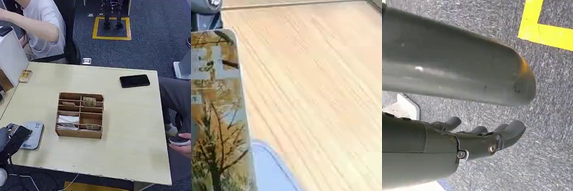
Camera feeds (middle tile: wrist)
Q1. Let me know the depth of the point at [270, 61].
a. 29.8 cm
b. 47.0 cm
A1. a

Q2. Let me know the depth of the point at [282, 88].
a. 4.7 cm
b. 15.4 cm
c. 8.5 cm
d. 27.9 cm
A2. d

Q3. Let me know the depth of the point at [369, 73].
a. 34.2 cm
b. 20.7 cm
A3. a

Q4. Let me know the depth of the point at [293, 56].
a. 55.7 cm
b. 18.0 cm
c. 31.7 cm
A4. c

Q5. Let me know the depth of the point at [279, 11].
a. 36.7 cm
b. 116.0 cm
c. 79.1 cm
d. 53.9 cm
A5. a

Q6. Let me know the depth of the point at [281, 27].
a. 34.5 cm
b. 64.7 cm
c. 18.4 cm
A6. a

